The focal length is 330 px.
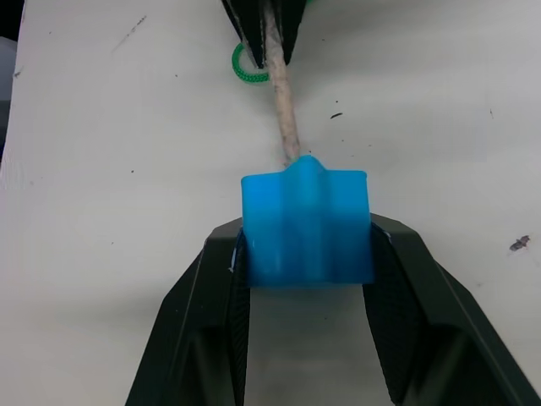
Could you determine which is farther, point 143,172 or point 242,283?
point 143,172

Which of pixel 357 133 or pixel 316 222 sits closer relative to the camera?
pixel 316 222

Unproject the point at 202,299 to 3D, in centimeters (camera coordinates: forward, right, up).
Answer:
(6.3, -1.3, -1.9)

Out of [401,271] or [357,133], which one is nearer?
[401,271]

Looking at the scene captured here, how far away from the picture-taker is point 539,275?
9.4 centimetres

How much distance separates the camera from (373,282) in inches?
3.05

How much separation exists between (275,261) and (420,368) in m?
0.04

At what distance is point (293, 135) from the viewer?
98 millimetres

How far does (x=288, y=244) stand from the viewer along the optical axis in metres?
0.08

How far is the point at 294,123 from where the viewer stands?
0.10m

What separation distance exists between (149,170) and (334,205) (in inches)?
2.37

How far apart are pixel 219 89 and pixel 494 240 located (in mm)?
98

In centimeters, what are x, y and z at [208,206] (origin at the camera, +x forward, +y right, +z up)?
(10.1, -1.9, -0.2)

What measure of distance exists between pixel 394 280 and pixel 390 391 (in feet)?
0.08

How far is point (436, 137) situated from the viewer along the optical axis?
10.6cm

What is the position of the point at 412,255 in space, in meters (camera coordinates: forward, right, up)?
(0.068, 0.029, -0.012)

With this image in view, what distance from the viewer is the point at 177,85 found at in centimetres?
11.4

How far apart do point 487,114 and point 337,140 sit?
5.2 cm

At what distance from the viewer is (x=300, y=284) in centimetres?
7.5

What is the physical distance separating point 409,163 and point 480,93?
0.04 meters

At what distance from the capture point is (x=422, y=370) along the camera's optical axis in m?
0.06
